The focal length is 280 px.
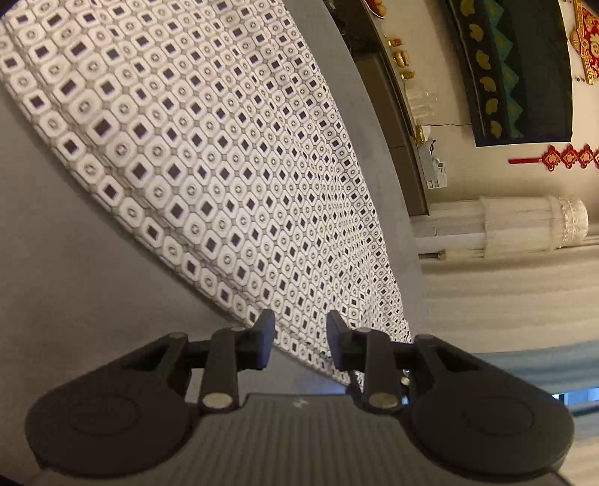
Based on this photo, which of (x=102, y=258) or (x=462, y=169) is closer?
(x=102, y=258)

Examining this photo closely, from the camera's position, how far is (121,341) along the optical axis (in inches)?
3.89

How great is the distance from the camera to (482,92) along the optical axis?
1215mm

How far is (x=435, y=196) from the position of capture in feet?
6.79

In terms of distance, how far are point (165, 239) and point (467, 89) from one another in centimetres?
188.1

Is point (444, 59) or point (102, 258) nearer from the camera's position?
point (102, 258)

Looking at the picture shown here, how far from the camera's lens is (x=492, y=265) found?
1.73m

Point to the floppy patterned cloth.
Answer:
(225,156)

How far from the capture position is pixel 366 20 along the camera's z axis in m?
1.10

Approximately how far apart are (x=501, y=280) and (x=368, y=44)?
1840 mm

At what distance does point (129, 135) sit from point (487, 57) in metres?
1.83

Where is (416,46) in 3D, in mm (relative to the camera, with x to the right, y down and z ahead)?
(704, -1275, 1247)

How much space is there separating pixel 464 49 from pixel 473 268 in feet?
5.04

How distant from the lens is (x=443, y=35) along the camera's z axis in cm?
111.3

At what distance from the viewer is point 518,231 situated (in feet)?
4.99

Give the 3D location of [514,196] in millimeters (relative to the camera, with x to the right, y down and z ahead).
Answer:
(1739, -457, 1737)

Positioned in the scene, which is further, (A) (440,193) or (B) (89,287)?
(A) (440,193)

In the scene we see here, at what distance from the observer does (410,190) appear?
1.71m
